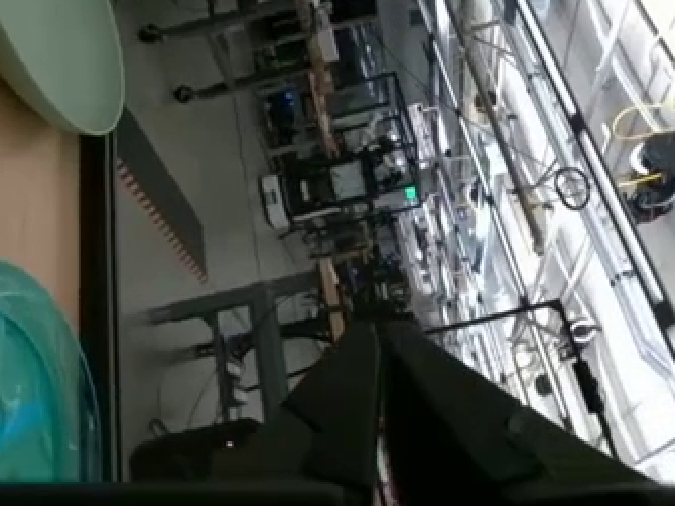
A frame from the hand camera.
Q: Work out how far the surface at 178,277 is from the camera's viewpoint.
[A] 318 centimeters [B] 1465 centimeters [C] 3146 centimeters [D] 683 centimeters
A: [A] 318 centimeters
Q: From the viewpoint of this shot, is the surface at 663,146 under 660 centimeters away?
[A] No [B] Yes
A: [B] Yes
Q: 300 centimeters — is the surface at 500,297 closer than that to the camera?
[A] No [B] Yes
A: [A] No
Q: depth of the surface at 192,216
[A] 757 centimeters [B] 509 centimeters [C] 343 centimeters
A: [C] 343 centimeters
